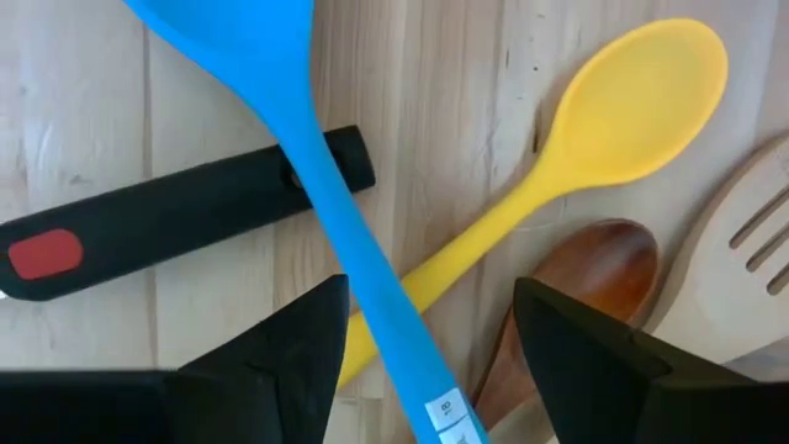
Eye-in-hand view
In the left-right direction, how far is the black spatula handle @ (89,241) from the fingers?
left 10.3 cm
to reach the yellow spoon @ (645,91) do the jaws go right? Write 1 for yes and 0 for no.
1
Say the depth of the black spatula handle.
12.0 cm
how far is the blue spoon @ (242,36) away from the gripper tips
8.9 cm
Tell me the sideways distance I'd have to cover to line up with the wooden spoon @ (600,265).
right 6.2 cm
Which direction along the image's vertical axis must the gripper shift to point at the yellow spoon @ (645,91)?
up
